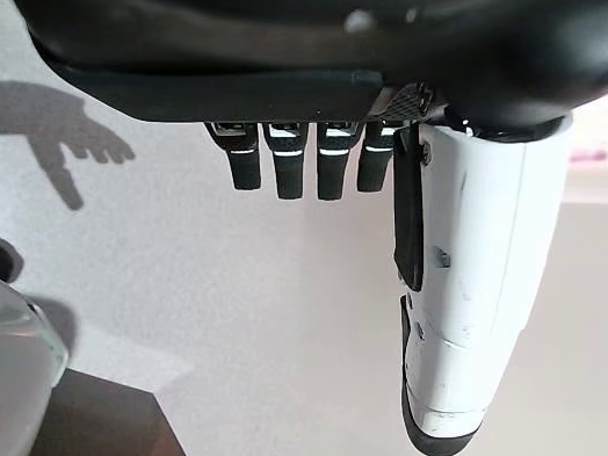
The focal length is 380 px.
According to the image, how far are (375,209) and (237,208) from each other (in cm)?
51.4

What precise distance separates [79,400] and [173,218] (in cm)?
30.0

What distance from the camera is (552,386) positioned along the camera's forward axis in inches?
61.08

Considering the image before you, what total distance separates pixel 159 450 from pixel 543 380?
5.375ft

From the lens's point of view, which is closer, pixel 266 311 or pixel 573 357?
pixel 266 311

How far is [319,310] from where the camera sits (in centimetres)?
101.3

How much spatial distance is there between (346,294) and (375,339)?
0.252 meters

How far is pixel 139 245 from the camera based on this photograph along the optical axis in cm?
63.5

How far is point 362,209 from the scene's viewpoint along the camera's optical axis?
1.097 m

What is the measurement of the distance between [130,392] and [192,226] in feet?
0.961

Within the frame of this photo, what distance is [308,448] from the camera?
103.9 cm

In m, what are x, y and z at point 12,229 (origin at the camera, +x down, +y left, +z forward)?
(0.001, 0.386, 0.510)

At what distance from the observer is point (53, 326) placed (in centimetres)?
55.9

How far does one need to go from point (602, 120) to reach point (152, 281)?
110.64 inches

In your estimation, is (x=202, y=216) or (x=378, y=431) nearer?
(x=202, y=216)

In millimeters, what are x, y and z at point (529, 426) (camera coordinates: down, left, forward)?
(795, -904, 1500)

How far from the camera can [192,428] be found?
0.762 meters

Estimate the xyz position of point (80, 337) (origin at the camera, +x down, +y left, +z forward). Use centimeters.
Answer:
(16.6, 34.0, 58.8)

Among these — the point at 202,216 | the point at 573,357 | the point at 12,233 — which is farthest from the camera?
the point at 573,357

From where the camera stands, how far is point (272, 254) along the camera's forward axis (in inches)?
33.89

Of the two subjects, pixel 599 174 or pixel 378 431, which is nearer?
pixel 378 431

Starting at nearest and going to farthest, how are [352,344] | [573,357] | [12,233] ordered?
[12,233]
[352,344]
[573,357]

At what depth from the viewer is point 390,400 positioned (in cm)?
136.5
